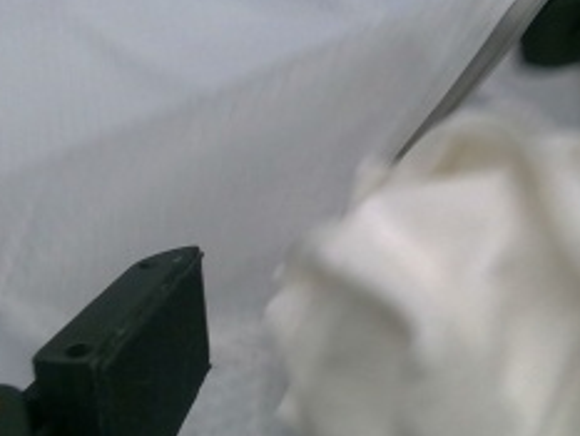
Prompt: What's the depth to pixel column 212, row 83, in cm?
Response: About 30.5 cm.

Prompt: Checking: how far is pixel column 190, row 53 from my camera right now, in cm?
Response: Close to 32.1 cm.

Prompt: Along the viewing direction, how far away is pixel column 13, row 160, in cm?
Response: 26.7 cm, roughly.

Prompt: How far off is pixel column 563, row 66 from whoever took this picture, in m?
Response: I'd say 0.159 m.

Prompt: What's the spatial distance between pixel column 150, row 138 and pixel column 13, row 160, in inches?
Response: Roughly 2.4 in.

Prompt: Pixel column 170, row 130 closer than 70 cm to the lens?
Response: Yes

